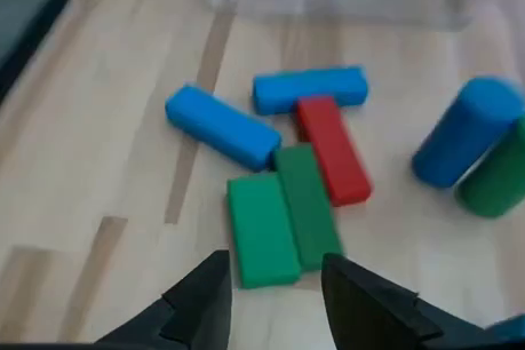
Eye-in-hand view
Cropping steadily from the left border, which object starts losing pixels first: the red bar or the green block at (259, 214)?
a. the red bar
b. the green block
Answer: b. the green block
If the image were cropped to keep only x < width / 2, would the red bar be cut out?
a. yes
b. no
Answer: a. yes
